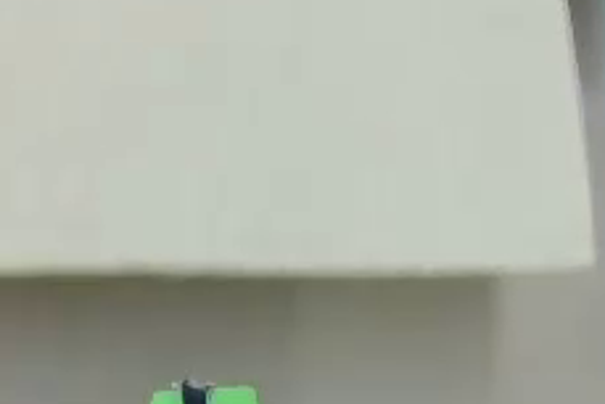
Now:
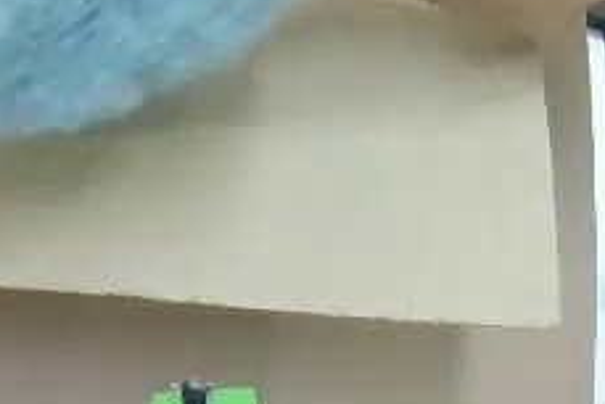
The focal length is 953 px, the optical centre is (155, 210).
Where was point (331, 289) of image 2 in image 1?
[350, 245]
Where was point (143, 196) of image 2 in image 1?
[143, 160]
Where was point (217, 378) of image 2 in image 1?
[240, 325]
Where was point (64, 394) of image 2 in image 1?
[83, 354]
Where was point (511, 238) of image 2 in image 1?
[539, 176]
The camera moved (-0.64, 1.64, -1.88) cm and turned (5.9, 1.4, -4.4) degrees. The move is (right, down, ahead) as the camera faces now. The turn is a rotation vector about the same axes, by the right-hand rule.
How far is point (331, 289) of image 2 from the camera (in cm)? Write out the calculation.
In image 1: (350, 245)
Lens distortion: small
With the camera's turn undone = (350, 245) rotated by (-5.9, -1.4, 4.4) degrees = (321, 358)
Parallax in y = 358 - 289 = 69 px
Pixels from centre = 358 - 210 = 148 px
Depth = (focal length · move down - pixels from centre · move ahead) / parallax = (953 · 1.64 - 148 · (-1.88)) / 69 = (1562.92 - (-278.24)) / 69 = 1841.16 / 69 = 26.7 cm
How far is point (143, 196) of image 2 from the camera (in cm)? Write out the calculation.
In image 1: (143, 160)
Lens distortion: small
With the camera's turn undone = (143, 160) rotated by (-5.9, -1.4, 4.4) degrees = (120, 256)
Parallax in y = 256 - 196 = 60 px
Pixels from centre = 256 - 210 = 46 px
Depth = (focal length · move down - pixels from centre · move ahead) / parallax = (953 · 1.64 - 46 · (-1.88)) / 60 = (1562.92 - (-86.48)) / 60 = 1649.4 / 60 = 27.5 cm
